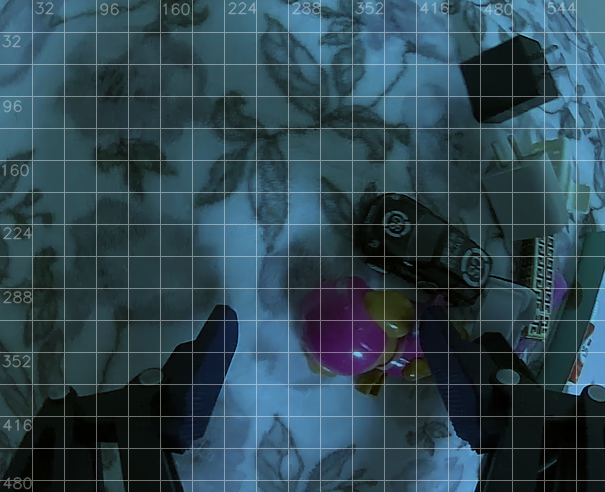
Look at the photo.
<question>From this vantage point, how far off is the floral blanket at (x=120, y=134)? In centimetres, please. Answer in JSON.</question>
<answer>{"result_cm": 11.7}</answer>
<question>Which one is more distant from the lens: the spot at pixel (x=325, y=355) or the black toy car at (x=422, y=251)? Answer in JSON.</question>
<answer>{"result": "black toy car at (x=422, y=251)"}</answer>
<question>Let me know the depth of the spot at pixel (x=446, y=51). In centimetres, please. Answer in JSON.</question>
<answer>{"result_cm": 16.8}</answer>
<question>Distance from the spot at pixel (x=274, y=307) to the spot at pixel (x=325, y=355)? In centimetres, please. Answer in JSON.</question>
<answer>{"result_cm": 3.4}</answer>
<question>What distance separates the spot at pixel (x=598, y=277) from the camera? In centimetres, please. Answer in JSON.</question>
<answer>{"result_cm": 18.2}</answer>
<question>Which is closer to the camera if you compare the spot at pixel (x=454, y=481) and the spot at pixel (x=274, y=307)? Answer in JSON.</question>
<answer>{"result": "spot at pixel (x=274, y=307)"}</answer>
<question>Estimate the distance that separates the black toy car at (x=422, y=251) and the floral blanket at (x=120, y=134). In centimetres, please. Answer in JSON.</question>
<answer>{"result_cm": 13.6}</answer>
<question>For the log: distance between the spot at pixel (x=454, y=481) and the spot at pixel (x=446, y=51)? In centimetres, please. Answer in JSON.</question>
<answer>{"result_cm": 28.8}</answer>
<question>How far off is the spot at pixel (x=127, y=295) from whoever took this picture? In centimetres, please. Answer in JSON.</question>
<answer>{"result_cm": 11.9}</answer>
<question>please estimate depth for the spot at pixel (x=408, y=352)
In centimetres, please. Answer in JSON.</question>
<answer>{"result_cm": 13.2}</answer>
